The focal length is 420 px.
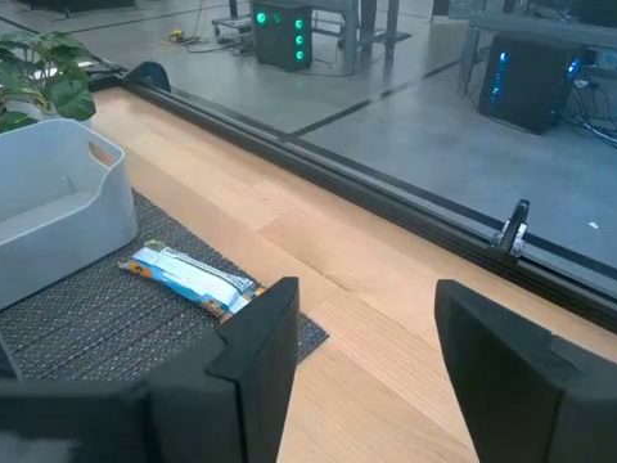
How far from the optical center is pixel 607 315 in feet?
0.96

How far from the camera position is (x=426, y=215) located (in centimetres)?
39.3

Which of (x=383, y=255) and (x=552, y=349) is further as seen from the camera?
(x=383, y=255)

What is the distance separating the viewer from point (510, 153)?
2263 millimetres

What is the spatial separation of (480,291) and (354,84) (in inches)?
104.38

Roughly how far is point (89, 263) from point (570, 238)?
1873mm

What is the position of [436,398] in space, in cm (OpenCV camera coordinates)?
(8.2, 10.7, 26.3)

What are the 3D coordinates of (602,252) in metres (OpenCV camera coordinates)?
(1.200, 0.087, 1.639)

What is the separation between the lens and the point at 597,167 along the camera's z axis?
85.32 inches

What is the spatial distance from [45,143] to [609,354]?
514 millimetres

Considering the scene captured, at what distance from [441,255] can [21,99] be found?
0.49 metres

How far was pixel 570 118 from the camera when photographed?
7.966 feet

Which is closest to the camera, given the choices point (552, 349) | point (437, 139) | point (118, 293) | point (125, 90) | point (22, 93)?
point (552, 349)

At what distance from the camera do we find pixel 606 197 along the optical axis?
76.84 inches

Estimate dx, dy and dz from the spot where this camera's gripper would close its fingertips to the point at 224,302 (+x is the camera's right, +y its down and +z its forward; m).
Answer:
(-0.076, 0.034, 0.199)

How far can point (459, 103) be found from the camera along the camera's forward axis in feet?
8.67

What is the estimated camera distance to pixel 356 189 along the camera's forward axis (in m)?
0.43

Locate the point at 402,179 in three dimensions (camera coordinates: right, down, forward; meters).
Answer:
(0.465, -0.255, 2.023)

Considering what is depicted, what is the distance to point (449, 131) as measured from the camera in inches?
95.77

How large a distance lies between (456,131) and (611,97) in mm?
997

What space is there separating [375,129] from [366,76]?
1.983ft

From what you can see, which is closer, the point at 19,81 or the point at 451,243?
the point at 451,243

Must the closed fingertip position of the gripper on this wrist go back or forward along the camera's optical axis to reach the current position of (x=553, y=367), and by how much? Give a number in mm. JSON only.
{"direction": "back", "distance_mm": 48}

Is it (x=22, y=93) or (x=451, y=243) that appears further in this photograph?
(x=22, y=93)

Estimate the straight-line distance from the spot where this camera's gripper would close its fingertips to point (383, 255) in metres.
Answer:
0.27

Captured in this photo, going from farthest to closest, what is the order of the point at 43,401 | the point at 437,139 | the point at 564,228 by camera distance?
the point at 437,139 > the point at 564,228 > the point at 43,401

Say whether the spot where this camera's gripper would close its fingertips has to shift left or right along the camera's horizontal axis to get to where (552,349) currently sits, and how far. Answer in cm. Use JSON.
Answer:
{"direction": "right", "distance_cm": 2.4}
